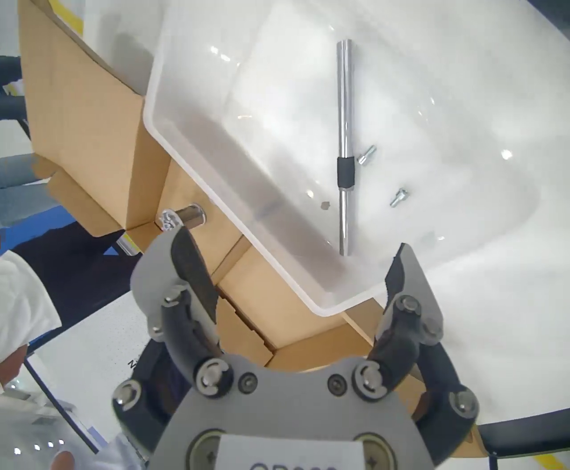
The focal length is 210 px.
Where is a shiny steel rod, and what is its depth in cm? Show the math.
Location: (344, 132)
Opposite edges: (346, 40), (346, 256)
Size in pixels = 256 - 40 = 216 px
Real size ≈ 22.3 cm
Depth = focal length × real size / size in pixels = 210 × 22.3 / 216 = 21.7 cm
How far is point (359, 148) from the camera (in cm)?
22.2
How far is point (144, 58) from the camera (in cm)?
29.6
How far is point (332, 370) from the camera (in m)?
0.061
